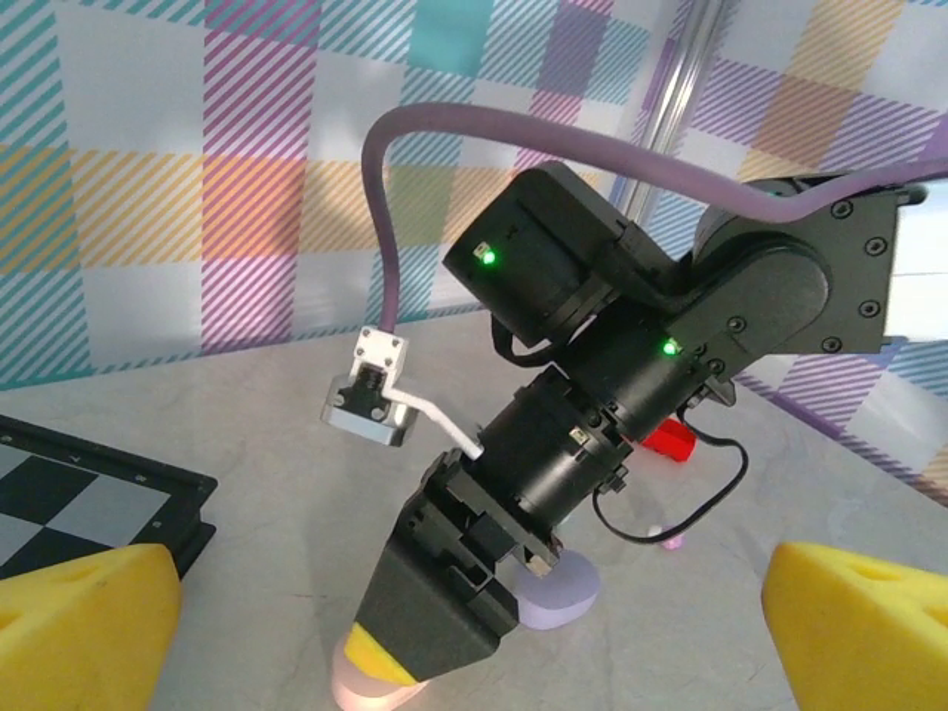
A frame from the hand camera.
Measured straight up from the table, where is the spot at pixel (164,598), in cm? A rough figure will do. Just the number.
21
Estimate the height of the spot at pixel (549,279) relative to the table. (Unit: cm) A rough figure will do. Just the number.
22
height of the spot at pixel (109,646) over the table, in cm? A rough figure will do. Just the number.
22
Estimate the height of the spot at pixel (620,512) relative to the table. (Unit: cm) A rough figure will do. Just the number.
0
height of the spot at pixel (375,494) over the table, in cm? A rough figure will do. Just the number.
0
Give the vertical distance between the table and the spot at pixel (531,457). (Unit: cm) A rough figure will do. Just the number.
15
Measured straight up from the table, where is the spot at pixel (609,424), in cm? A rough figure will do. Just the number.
17
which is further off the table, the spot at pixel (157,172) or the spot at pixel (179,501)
spot at pixel (157,172)
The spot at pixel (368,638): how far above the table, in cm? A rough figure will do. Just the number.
8
